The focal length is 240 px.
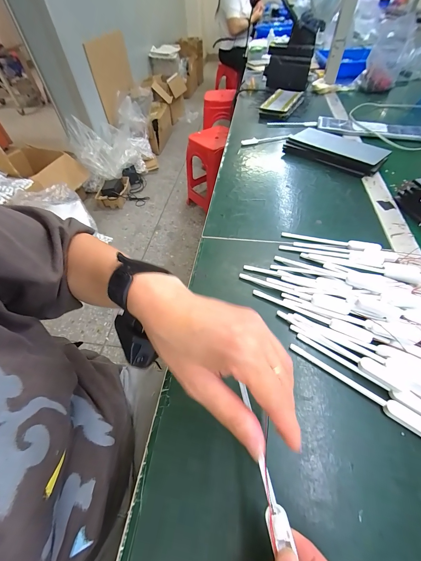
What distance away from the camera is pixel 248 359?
0.145 meters

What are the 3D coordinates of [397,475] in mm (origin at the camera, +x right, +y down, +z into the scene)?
(161, 170, 199)

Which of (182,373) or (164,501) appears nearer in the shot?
(182,373)

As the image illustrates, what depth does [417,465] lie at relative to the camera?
202mm

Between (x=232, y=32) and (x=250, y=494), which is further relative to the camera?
(x=232, y=32)

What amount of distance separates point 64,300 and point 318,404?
1.044ft

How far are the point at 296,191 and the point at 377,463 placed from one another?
429 millimetres

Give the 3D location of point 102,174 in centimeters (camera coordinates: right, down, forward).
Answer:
(-73.5, -72.2, 167.2)

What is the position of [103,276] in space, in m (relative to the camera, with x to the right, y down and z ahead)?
(-0.106, -0.003, 0.240)

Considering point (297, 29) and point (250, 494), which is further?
point (297, 29)

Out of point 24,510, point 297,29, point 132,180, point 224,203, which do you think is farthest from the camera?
point 132,180

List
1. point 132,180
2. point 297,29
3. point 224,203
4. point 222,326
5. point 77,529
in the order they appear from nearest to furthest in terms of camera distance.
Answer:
point 222,326 → point 77,529 → point 224,203 → point 297,29 → point 132,180

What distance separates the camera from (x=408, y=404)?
22.3cm

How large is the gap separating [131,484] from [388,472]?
0.333 m

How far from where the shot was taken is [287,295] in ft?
1.033

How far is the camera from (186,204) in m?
1.673

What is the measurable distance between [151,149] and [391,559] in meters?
2.259

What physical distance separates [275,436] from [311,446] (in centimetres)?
3.3

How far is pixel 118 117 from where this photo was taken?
188.6cm

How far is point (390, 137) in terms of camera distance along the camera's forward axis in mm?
604

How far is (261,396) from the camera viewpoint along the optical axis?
0.497 ft

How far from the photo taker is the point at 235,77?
2308 mm

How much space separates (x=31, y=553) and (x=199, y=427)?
160 mm
